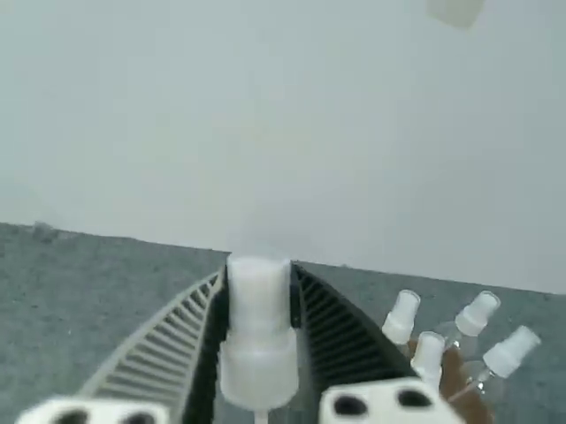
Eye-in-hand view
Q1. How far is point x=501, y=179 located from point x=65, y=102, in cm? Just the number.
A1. 54.1

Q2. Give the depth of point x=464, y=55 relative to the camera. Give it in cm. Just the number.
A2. 43.8

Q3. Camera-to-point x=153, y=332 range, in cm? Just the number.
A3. 9.4

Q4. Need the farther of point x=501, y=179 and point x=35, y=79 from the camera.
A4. point x=501, y=179

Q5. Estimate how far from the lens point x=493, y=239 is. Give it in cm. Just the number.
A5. 56.6

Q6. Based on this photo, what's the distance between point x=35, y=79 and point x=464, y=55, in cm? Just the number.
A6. 47.2

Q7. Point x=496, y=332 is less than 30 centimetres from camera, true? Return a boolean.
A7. false

